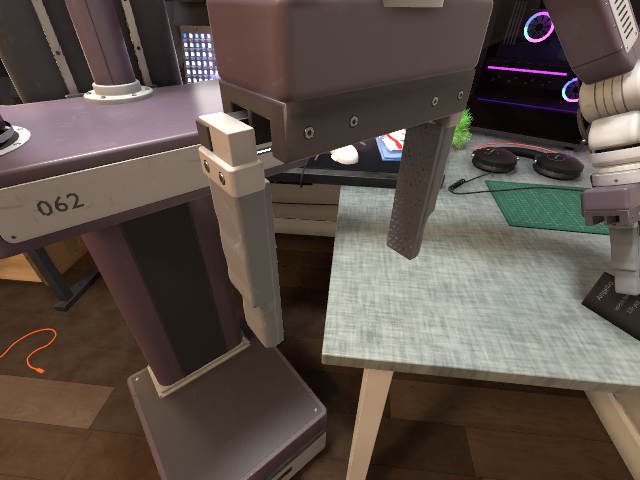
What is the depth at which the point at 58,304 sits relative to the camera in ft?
4.63

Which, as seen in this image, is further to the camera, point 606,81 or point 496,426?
point 496,426

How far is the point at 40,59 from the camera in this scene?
0.43 metres

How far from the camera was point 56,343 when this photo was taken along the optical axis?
128.7 cm

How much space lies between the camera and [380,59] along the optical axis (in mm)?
113

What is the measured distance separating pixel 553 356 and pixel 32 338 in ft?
5.66

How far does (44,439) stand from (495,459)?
1.39 metres

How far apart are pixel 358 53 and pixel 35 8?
0.53 m

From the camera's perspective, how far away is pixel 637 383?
1.352 ft

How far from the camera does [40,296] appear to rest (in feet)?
4.88

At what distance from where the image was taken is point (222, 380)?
0.92m

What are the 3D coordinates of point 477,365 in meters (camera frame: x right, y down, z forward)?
(0.209, 0.166, 0.430)

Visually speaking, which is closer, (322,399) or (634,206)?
(634,206)

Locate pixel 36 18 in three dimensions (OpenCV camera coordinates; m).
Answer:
(-0.363, -0.283, 0.415)

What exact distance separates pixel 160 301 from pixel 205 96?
471mm

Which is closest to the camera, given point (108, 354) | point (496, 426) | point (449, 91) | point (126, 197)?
point (449, 91)

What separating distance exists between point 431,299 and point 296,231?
141.1 cm

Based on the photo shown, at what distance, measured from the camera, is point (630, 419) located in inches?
38.58

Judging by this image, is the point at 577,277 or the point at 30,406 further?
the point at 30,406

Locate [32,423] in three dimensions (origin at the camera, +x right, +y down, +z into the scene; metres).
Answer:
(-0.928, 0.592, 1.046)

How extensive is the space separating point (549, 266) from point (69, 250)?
1.98 m

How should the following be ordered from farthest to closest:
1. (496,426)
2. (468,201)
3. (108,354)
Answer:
1. (108,354)
2. (496,426)
3. (468,201)

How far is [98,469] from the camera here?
946mm
